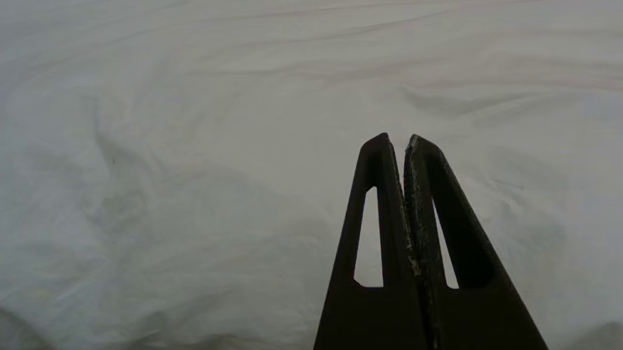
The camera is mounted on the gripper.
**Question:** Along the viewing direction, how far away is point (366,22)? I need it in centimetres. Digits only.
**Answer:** 44.4

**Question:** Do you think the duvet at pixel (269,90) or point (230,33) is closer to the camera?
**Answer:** duvet at pixel (269,90)

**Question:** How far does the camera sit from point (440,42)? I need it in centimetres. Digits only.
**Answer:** 40.2

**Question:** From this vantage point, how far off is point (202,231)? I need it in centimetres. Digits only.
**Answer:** 33.7

